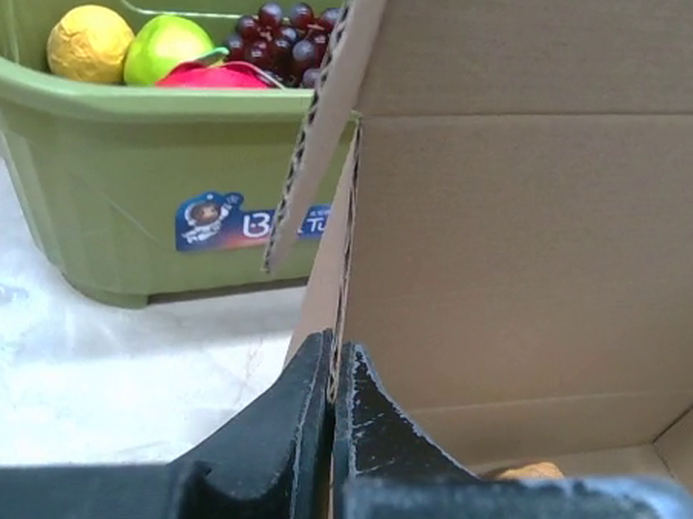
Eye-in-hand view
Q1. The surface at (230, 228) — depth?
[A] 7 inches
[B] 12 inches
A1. [B]

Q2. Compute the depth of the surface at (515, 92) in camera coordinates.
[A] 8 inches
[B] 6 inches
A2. [B]

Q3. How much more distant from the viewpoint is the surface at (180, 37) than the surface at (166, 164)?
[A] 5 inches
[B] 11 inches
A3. [A]

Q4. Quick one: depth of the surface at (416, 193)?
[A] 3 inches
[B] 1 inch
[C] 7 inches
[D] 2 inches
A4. [C]

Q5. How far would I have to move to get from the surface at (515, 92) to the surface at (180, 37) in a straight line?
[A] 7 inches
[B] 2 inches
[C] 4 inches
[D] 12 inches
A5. [D]

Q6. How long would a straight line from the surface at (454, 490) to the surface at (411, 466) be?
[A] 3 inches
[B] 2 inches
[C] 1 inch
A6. [B]

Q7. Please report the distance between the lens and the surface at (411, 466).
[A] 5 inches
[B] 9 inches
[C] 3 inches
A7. [C]

